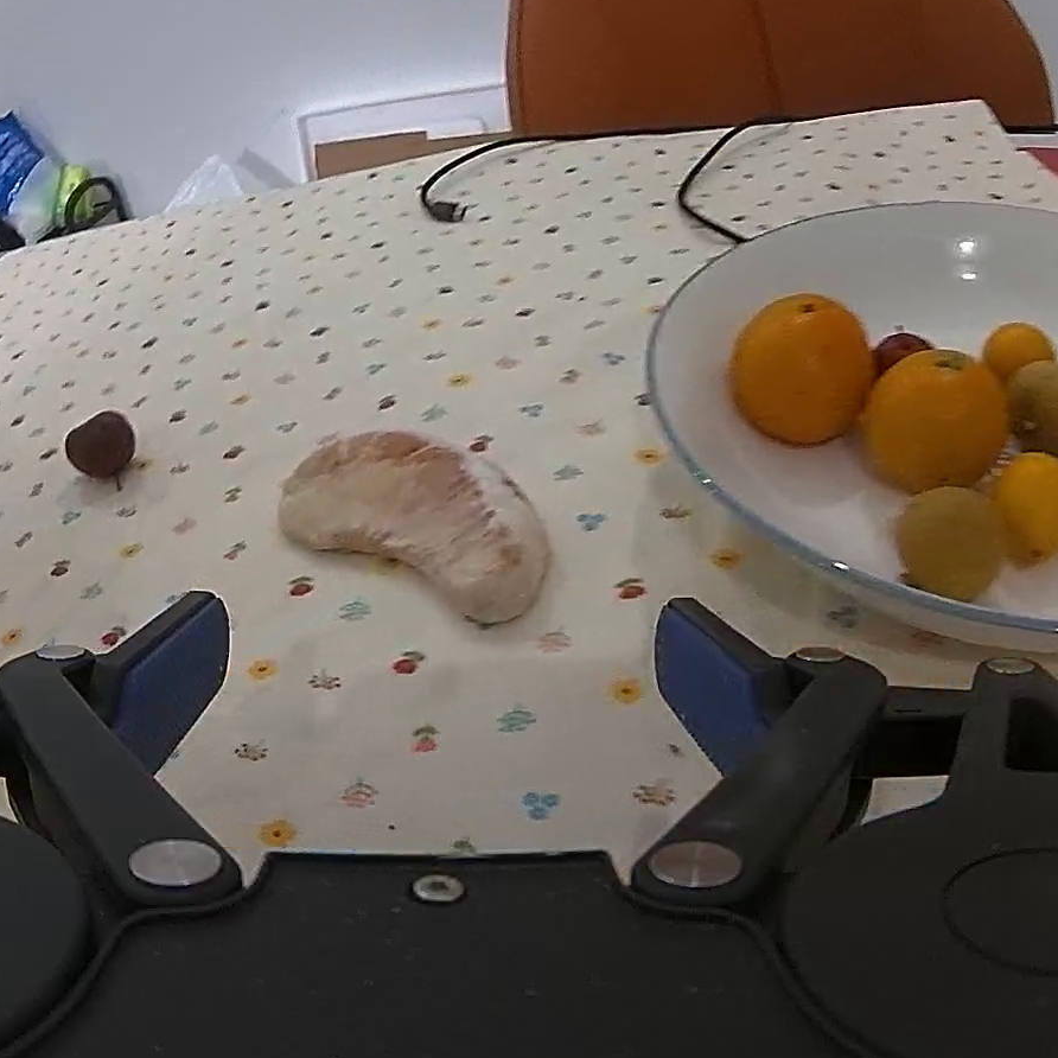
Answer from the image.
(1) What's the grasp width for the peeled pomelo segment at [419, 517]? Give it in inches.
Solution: The peeled pomelo segment at [419, 517]: about 1.4 inches.
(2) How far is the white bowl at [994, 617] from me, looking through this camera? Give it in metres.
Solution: Its depth is about 0.131 metres.
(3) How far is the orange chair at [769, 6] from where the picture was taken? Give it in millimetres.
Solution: Roughly 625 millimetres from the viewpoint.
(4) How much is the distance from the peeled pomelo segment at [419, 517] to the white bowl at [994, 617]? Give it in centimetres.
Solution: It's about 14.3 centimetres.
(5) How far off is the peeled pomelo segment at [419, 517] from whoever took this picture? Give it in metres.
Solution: The peeled pomelo segment at [419, 517] sits about 0.229 metres away.
